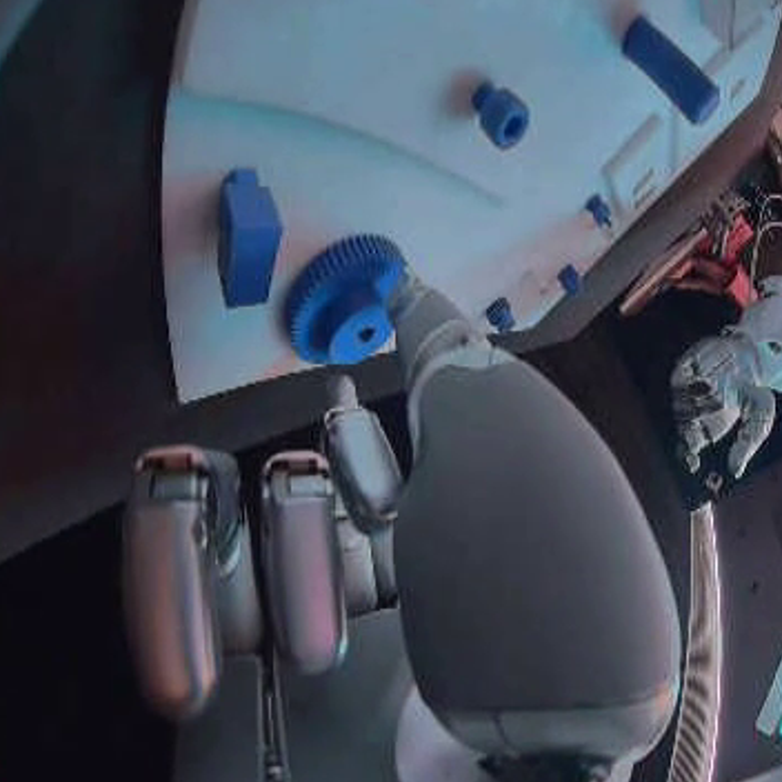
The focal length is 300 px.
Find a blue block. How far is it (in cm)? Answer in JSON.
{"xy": [249, 234], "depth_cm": 5.7}
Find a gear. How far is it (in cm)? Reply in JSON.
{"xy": [345, 296], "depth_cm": 11.5}
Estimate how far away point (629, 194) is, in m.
0.183
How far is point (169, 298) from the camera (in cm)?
7.7
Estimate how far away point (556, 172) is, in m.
0.129
